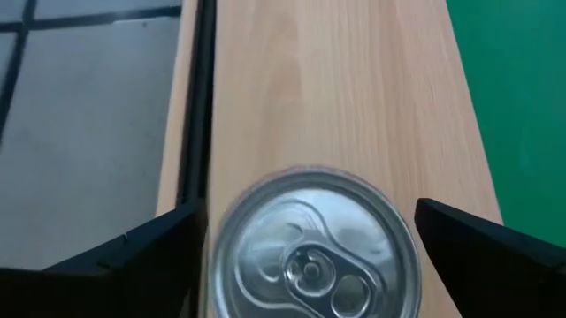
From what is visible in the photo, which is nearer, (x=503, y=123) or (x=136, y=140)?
(x=503, y=123)

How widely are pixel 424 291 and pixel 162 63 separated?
1478 millimetres

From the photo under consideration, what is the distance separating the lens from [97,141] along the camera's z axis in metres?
1.312

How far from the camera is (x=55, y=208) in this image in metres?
1.253

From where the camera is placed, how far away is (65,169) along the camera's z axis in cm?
130.5

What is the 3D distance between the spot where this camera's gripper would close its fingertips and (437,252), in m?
0.044

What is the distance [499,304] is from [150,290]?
0.286 feet

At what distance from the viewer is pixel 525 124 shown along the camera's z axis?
0.256 metres

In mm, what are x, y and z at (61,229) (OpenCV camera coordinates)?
(-965, 290, 1218)

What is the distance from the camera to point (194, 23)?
0.899 ft

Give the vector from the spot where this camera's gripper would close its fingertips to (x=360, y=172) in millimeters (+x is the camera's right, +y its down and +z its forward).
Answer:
(42, -11, 91)

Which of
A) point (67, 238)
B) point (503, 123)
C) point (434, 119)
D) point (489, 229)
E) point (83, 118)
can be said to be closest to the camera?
point (489, 229)

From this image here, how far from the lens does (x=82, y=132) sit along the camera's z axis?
52.89 inches

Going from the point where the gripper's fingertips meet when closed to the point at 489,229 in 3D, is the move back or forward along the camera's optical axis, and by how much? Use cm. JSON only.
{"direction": "back", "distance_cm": 3.2}

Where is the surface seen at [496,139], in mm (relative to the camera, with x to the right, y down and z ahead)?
(191, -21, 256)

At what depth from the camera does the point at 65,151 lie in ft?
4.376

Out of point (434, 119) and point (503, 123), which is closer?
point (434, 119)

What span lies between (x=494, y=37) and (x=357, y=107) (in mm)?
195

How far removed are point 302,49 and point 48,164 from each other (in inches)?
62.13

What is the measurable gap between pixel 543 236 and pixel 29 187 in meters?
1.770

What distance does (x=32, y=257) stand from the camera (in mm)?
1203

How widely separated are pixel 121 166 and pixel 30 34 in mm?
1118

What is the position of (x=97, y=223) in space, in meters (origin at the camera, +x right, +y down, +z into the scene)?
(-0.793, 0.258, 1.196)

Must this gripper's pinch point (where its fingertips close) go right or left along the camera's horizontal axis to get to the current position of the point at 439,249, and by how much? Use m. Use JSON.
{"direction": "right", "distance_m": 0.040}

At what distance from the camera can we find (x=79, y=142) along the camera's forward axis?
1.331 m

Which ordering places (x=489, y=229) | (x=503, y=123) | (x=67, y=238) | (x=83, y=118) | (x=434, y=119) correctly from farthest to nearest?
(x=83, y=118) > (x=67, y=238) > (x=503, y=123) > (x=434, y=119) > (x=489, y=229)
